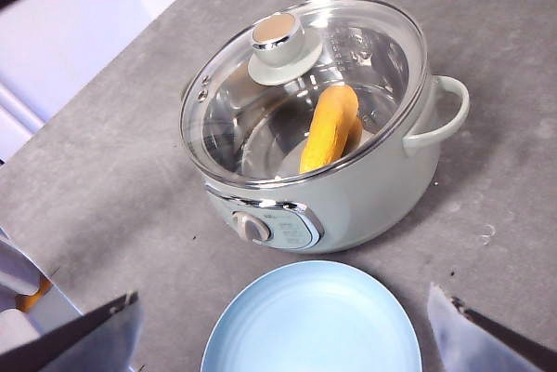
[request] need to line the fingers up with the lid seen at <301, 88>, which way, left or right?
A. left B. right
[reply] B
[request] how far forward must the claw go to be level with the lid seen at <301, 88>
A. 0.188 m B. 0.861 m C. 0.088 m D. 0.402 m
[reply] D
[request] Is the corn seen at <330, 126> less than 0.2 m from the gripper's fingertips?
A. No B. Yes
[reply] A
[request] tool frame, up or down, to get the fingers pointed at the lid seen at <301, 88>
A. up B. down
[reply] A
